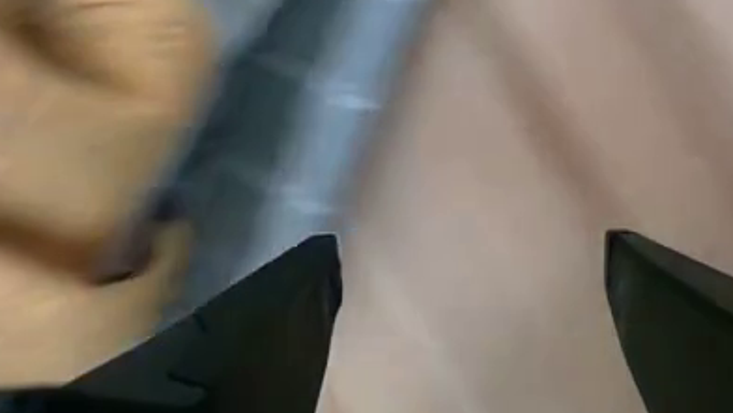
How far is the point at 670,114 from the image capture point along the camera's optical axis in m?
0.171

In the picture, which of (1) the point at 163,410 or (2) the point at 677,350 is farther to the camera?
(2) the point at 677,350

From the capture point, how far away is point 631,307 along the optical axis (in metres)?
0.093

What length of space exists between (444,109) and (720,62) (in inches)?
3.25

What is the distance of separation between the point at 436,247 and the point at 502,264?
0.074 feet

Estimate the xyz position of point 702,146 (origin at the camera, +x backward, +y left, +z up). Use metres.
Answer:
(-0.171, -0.100, 0.018)

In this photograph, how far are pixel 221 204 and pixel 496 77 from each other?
10.8cm

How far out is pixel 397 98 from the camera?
0.642ft

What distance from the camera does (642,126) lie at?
0.175m

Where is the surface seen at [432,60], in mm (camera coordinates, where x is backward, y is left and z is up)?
(-189, -21, 46)

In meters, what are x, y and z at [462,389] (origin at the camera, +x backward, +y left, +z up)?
(-0.215, -0.034, -0.064)

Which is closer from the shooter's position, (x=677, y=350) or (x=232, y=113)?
(x=677, y=350)

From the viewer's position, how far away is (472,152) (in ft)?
0.631

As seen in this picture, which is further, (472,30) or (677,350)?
(472,30)

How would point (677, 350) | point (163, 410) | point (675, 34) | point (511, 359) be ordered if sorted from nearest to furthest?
point (163, 410), point (677, 350), point (675, 34), point (511, 359)

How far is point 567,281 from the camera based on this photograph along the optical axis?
19.4cm

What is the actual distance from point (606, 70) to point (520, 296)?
78mm

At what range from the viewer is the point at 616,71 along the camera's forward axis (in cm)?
17.3

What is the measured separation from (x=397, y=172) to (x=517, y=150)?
0.040 meters

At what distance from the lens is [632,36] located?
6.66 inches

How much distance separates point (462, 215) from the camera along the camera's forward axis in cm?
19.9

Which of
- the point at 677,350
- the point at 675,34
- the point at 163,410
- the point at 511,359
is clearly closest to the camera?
the point at 163,410

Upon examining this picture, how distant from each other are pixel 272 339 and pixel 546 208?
0.447 ft
